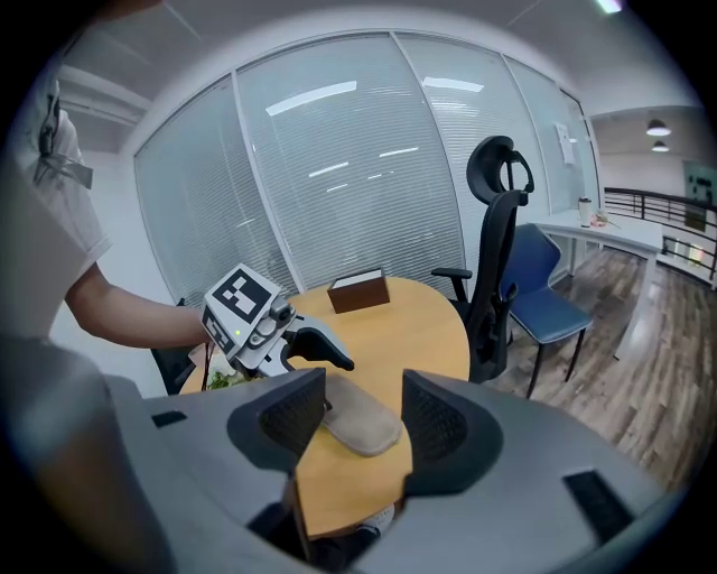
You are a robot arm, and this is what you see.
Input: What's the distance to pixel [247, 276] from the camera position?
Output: 7.0 inches
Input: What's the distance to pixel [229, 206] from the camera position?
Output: 31.8 inches
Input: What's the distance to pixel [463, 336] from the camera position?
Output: 12.8 inches
